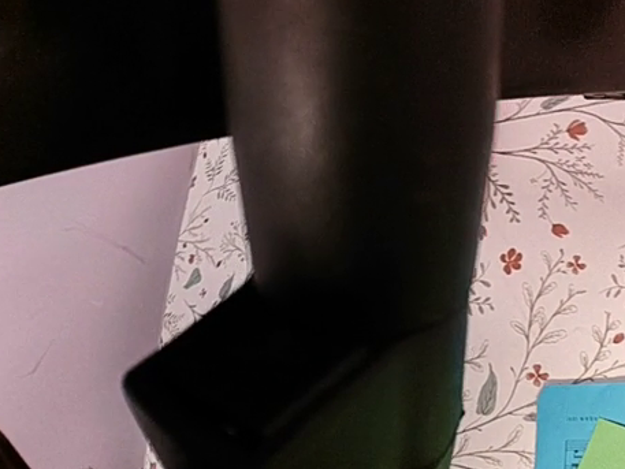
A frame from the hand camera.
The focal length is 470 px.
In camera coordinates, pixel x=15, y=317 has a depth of 46 centimetres.
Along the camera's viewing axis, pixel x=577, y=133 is 28 centimetres out.
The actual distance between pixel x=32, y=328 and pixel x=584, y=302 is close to 55 centimetres.
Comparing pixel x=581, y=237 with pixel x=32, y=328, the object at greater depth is pixel x=32, y=328.
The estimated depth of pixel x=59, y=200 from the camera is 50 centimetres.
